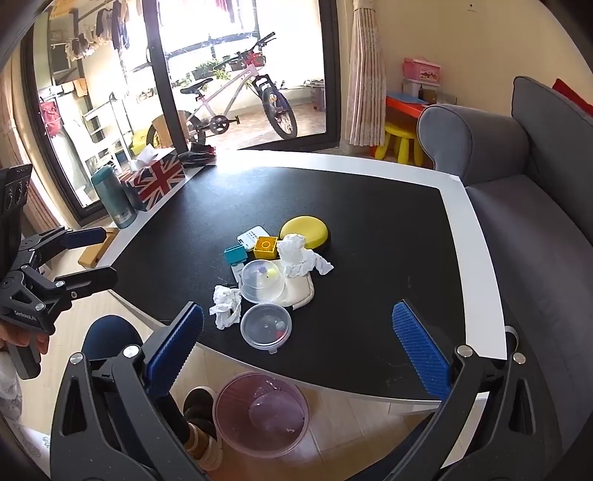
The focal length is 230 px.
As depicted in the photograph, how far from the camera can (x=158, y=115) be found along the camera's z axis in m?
1.254

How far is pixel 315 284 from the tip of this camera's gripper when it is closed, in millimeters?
185

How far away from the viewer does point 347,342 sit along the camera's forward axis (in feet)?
0.811

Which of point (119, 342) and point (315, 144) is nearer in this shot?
point (119, 342)

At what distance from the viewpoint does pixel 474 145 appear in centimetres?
42.2

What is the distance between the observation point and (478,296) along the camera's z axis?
0.845ft

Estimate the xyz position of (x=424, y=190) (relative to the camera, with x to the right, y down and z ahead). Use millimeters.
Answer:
(287, -111, 446)

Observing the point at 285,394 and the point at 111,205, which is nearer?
the point at 111,205

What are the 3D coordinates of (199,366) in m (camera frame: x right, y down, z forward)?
(-0.327, 0.426, 0.632)

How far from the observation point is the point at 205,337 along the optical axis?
26.4cm

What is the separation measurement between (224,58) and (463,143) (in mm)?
1619

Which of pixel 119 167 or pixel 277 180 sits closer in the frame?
pixel 277 180

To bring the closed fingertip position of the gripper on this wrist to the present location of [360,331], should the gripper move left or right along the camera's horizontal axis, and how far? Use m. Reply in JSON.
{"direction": "right", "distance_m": 0.077}

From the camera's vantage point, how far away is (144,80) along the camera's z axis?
178.9 cm

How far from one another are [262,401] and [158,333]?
2.076 feet

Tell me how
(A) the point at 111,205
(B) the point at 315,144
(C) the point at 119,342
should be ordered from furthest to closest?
(B) the point at 315,144
(A) the point at 111,205
(C) the point at 119,342

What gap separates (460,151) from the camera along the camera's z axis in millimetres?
457

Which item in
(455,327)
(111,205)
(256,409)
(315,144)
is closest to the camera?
(455,327)

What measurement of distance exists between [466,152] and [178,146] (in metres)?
1.512

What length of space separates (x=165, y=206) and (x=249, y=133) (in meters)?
1.335

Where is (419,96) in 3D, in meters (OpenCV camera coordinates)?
(0.808, -0.944, 1.112)

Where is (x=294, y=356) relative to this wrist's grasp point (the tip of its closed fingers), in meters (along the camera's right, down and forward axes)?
(-0.003, 0.099, 0.113)

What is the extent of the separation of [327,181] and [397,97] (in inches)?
42.95

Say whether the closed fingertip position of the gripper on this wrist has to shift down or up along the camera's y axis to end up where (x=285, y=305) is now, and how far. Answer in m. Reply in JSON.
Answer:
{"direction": "down", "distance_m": 0.044}

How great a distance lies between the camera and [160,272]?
0.346 meters

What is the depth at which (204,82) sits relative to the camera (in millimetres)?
1264

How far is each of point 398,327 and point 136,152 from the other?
315.4 cm
